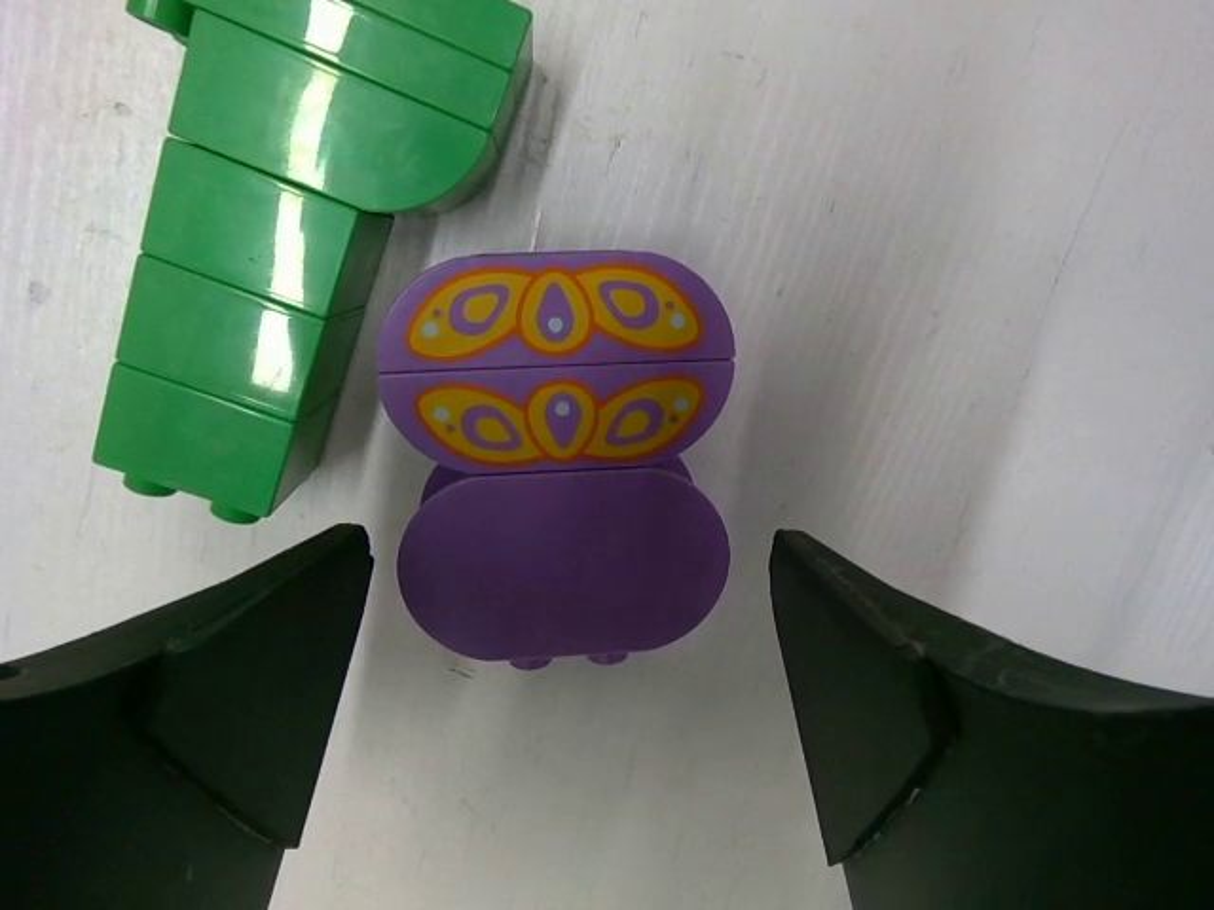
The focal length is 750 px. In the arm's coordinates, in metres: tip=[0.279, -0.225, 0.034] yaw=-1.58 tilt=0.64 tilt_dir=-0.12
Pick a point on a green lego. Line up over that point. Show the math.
Green lego: pixel (285, 245)
Where the gripper would land: (565, 546)
Offset right in the image ≈ -0.047 m
Offset up in the image ≈ 0.058 m
Image right, in the arm's axes = (cos(yaw), sin(yaw)) = (cos(-1.58), sin(-1.58)) = (-0.009, -1.000)
Image up, in the arm's axes = (-sin(yaw), cos(yaw)) = (1.000, -0.009)
Move = offset right × image right + offset up × image up = -0.047 × (-0.009, -1.000) + 0.058 × (1.000, -0.009) = (0.058, 0.046) m
Target = tip + move = (0.279, -0.225) + (0.058, 0.046) = (0.337, -0.179) m
Distance to move = √(0.058² + 0.046²) = 0.074 m
Already lined up (within 0.02 m)? 0.074 ≥ 0.02, so no
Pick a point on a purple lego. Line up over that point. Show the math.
Purple lego: pixel (560, 455)
Where the gripper would land: (565, 546)
Offset right in the image ≈ -0.001 m
Offset up in the image ≈ 0.021 m
Image right, in the arm's axes = (cos(yaw), sin(yaw)) = (cos(-1.58), sin(-1.58)) = (-0.009, -1.000)
Image up, in the arm's axes = (-sin(yaw), cos(yaw)) = (1.000, -0.009)
Move = offset right × image right + offset up × image up = -0.001 × (-0.009, -1.000) + 0.021 × (1.000, -0.009) = (0.021, 0.001) m
Target = tip + move = (0.279, -0.225) + (0.021, 0.001) = (0.300, -0.224) m
Distance to move = √(0.021² + 0.001²) = 0.021 m
Already lined up (within 0.02 m)? 0.021 ≥ 0.02, so no
